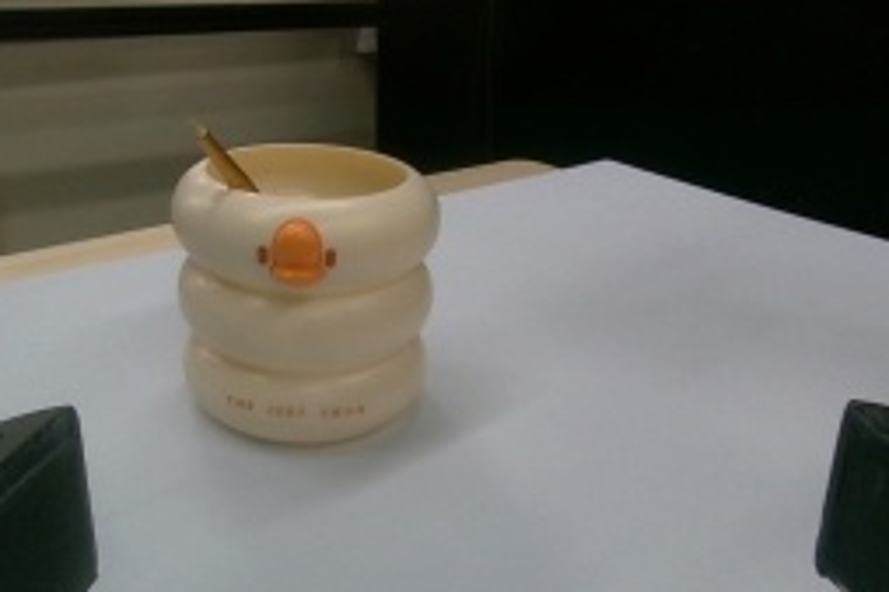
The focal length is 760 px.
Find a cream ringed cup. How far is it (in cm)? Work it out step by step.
Location: (306, 292)
Edge pixels: (178, 280), (429, 306)
Size in pixels = √((429 - 178)² + (306 - 280)²) = 252 px
True size ≈ 9.6 cm
Distance = focal length · true size / size in pixels = 760 · 9.6 / 252 = 29.0 cm
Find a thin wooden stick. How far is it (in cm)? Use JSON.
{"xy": [225, 159], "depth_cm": 25.7}
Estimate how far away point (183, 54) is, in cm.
151.3
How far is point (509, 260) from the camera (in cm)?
48.6
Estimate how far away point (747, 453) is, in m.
0.315
